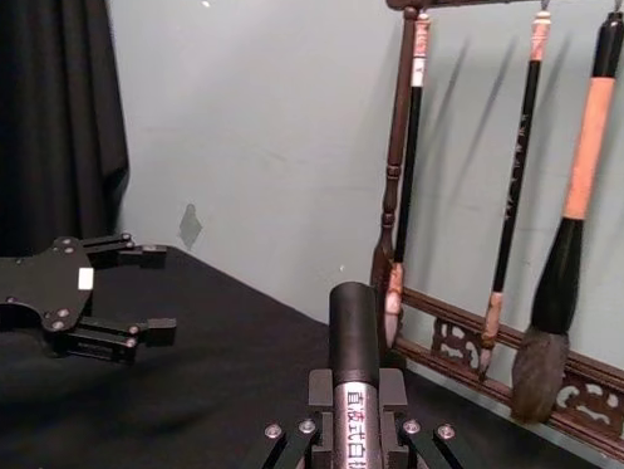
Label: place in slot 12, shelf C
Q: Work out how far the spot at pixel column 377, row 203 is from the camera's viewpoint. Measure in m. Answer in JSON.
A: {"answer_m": 0.499}
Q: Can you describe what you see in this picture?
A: My gripper is holding a black-capped marker with a label on it, with another black robot gripper on the left and large brushes hanging from a carved wooden rack on the right.
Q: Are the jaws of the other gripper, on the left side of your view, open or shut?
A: The jaws of that gripper are open.
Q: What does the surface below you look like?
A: It is a dark surface that looks like it is covered in black cloth.
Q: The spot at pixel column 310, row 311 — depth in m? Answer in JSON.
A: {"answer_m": 0.595}
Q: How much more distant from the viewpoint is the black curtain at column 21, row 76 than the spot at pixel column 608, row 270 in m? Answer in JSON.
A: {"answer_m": 0.490}
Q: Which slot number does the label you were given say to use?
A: The label says slot 12.
